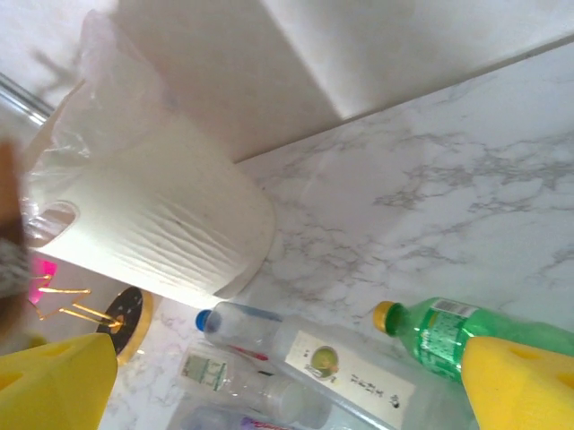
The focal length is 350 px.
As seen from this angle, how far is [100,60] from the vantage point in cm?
33.6

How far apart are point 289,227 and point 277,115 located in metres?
0.203

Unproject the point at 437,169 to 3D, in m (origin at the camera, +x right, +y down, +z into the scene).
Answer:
(0.177, -0.057, 0.414)

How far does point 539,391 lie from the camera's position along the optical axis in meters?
0.067

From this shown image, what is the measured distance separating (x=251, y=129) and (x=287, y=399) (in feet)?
1.499

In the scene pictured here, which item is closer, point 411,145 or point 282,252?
point 411,145

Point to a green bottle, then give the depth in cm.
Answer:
(444, 336), 26.0 cm

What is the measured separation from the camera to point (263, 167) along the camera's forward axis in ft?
2.159

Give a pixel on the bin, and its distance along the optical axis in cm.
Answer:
[161, 225], 40.5 cm

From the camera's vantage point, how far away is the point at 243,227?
1.592ft

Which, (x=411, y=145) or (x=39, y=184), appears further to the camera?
(x=411, y=145)

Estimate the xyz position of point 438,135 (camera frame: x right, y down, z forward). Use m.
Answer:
(0.189, -0.103, 0.438)

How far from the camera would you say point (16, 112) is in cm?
68.8

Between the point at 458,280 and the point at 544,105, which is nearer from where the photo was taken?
the point at 458,280

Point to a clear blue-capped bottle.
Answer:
[269, 336]

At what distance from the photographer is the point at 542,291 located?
288 mm

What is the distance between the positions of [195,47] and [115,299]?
50.5 centimetres

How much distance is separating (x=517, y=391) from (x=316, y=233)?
0.411m

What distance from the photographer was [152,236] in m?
0.405

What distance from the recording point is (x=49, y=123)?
1.676 ft
